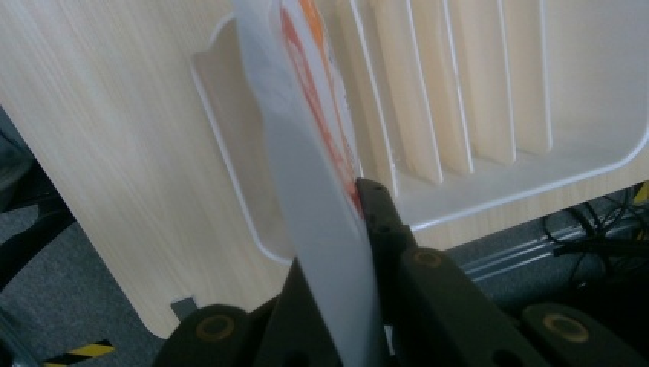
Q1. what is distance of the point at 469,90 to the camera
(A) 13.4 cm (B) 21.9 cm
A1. (B) 21.9 cm

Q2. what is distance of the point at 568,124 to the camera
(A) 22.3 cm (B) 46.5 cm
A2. (A) 22.3 cm

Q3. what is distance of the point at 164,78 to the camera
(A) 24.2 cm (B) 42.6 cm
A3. (A) 24.2 cm

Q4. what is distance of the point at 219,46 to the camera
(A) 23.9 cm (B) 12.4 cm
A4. (A) 23.9 cm

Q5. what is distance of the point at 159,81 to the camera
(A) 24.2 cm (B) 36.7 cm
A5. (A) 24.2 cm

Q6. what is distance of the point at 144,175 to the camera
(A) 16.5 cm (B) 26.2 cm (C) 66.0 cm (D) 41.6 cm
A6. (B) 26.2 cm

